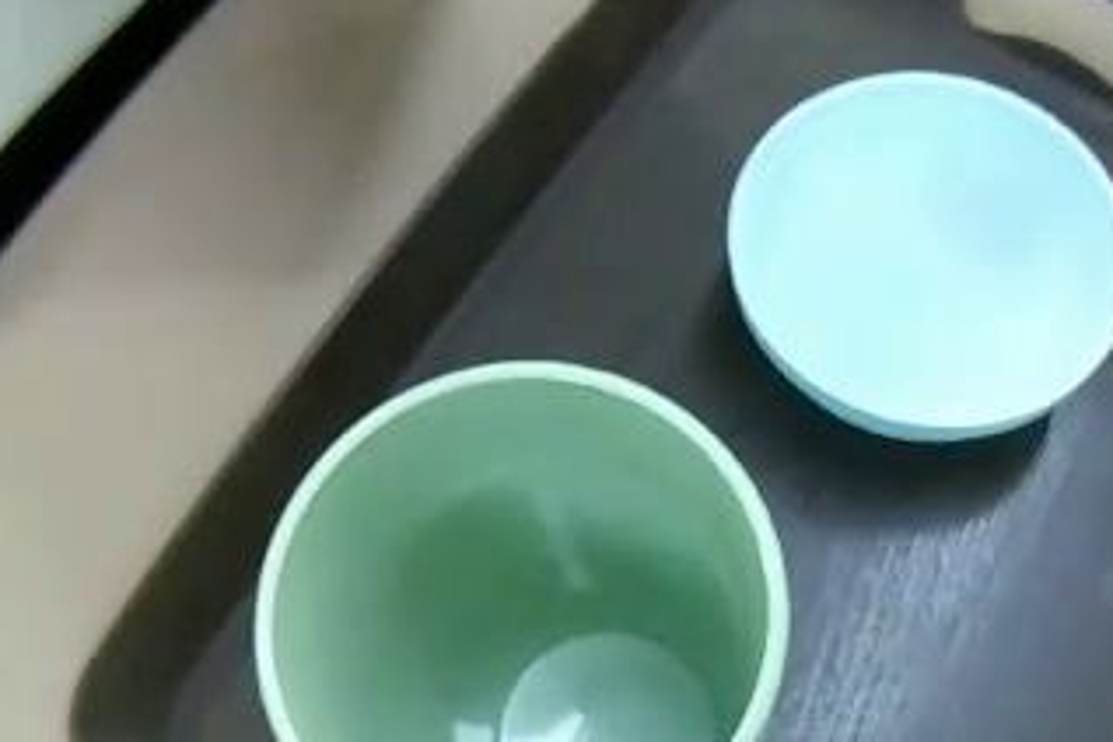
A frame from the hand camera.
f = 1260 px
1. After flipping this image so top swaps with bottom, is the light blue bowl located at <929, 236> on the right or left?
Right
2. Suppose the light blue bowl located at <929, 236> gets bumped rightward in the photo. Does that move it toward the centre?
No
